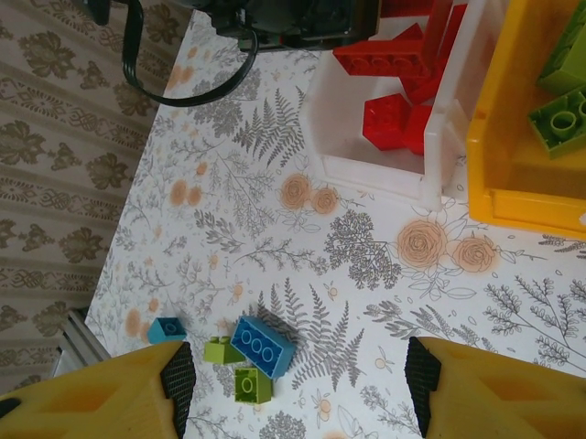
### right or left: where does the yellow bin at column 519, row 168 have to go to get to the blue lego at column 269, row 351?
Left

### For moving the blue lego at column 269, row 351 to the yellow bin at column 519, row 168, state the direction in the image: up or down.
Up

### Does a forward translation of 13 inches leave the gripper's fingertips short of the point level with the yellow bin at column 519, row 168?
No

